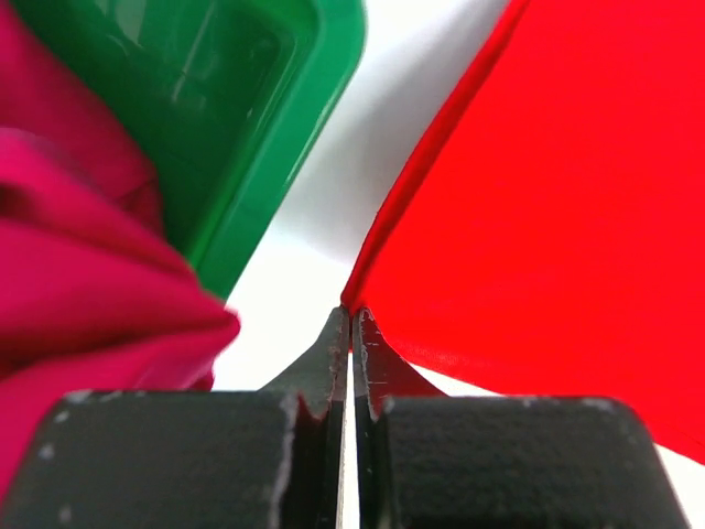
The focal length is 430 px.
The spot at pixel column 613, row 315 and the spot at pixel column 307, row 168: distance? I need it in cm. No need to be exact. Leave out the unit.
17

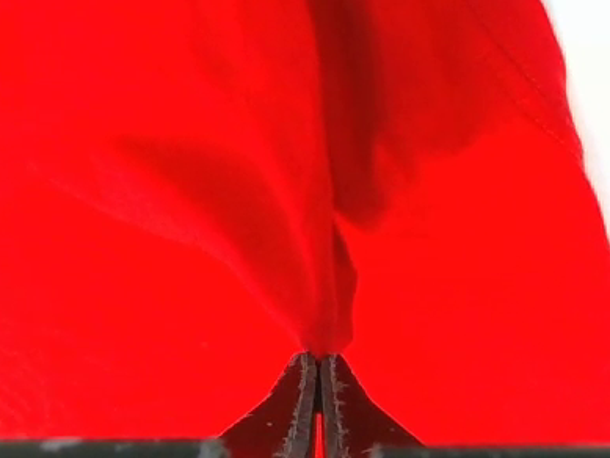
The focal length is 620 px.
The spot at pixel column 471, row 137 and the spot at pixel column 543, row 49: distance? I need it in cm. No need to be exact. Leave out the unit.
3

